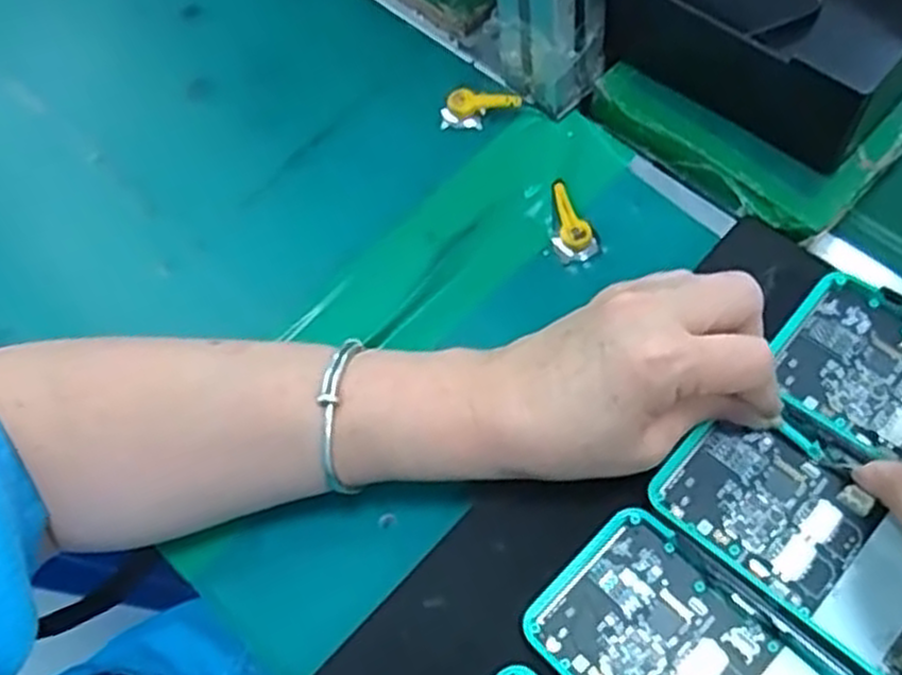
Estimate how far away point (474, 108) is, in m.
0.449
